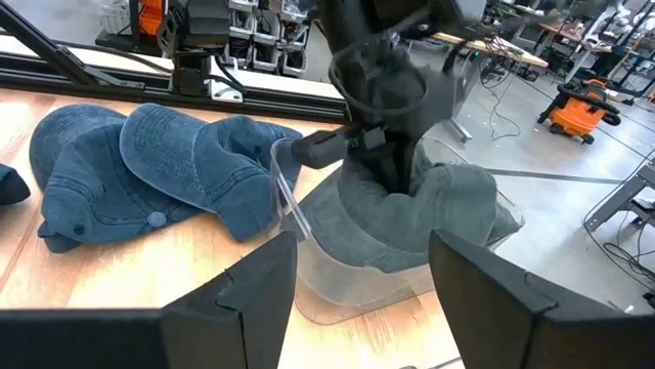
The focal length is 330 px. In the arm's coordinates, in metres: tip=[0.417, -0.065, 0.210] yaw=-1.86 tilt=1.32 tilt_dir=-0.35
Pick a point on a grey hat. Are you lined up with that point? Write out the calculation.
Grey hat: at (440, 221)
Going straight down, the gripper lands: below the image
Gap right in the image: about 0.117 m
Gap up in the image: about 0.149 m
Image right, in the arm's axes = (cos(yaw), sin(yaw)) = (cos(-1.86), sin(-1.86)) = (-0.285, -0.958)
Image up, in the arm's axes = (-sin(yaw), cos(yaw)) = (0.958, -0.285)
Move = gap right * image right + gap up * image up = 0.117 * (-0.285, -0.958) + 0.149 * (0.958, -0.285) = (0.109, -0.155) m
Goal = tip + move = (0.417, -0.065) + (0.109, -0.155) = (0.526, -0.220) m
Distance to move = sqrt(0.109^2 + (-0.155)^2) = 0.189 m
Lined up (within 0.02 m)? 0.189 >= 0.02, so no
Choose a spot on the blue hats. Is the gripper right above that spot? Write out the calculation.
Blue hats: at (154, 163)
Going straight down, the gripper lands: below the image
Gap right in the image: about -0.166 m
Gap up in the image: about 0.221 m
Image right, in the arm's axes = (cos(yaw), sin(yaw)) = (cos(-1.86), sin(-1.86)) = (-0.285, -0.958)
Image up, in the arm's axes = (-sin(yaw), cos(yaw)) = (0.958, -0.285)
Move = gap right * image right + gap up * image up = -0.166 * (-0.285, -0.958) + 0.221 * (0.958, -0.285) = (0.259, 0.096) m
Goal = tip + move = (0.417, -0.065) + (0.259, 0.096) = (0.676, 0.031) m
Distance to move = sqrt(0.259^2 + 0.096^2) = 0.276 m
Lined up (within 0.02 m)? 0.276 >= 0.02, so no
